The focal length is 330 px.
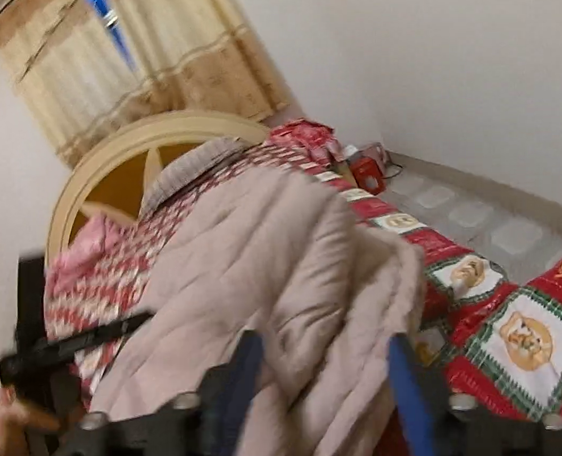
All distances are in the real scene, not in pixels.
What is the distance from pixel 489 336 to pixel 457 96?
1.134 metres

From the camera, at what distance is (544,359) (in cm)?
15.2

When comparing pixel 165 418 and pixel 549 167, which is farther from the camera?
pixel 549 167

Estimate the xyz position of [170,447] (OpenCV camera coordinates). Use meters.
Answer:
(-0.028, 0.050, 0.060)

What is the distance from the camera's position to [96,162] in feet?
5.004

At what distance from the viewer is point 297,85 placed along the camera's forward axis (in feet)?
5.483

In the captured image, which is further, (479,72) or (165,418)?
(479,72)

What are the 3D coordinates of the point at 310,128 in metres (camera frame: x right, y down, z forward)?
(0.128, -0.472, 1.490)

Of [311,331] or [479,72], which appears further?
[479,72]

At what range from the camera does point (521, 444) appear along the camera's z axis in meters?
0.051

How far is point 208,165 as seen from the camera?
138.5 centimetres

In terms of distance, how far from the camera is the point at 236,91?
1.599m

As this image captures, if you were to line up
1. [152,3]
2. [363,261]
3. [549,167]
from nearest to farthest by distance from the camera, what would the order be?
[363,261]
[549,167]
[152,3]

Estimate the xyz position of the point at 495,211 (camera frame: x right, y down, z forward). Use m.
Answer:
(0.893, -0.089, 1.158)

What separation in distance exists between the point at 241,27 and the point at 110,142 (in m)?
0.887

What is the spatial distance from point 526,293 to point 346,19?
1601 mm

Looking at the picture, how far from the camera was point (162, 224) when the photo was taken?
1.116 meters

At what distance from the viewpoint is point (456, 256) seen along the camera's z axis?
0.327 metres

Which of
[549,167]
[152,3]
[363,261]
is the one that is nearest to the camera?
[363,261]

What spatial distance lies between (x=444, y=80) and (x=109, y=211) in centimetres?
171.7

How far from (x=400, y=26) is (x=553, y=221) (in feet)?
3.114

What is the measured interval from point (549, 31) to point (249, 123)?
136.9 centimetres

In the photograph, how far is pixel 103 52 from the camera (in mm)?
1347
